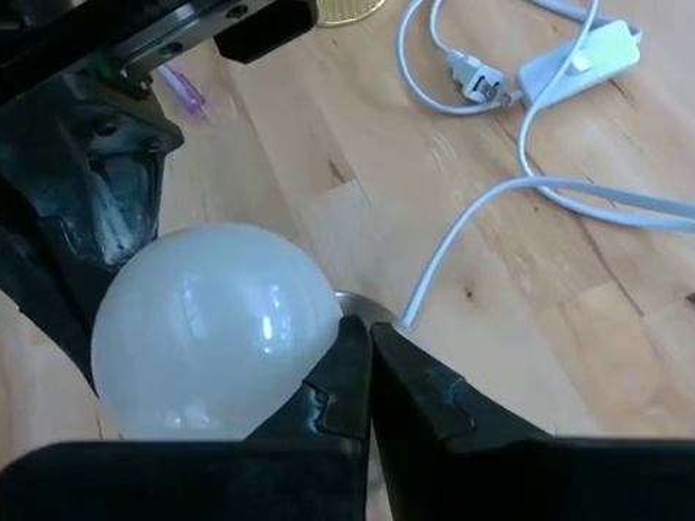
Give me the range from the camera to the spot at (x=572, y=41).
11.4 in

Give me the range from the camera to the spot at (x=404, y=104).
11.5 in

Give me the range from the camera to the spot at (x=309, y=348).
4.0 in

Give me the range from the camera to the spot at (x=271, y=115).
12.1 in

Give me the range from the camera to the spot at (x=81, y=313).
4.8 in

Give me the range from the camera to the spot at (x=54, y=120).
4.1 in

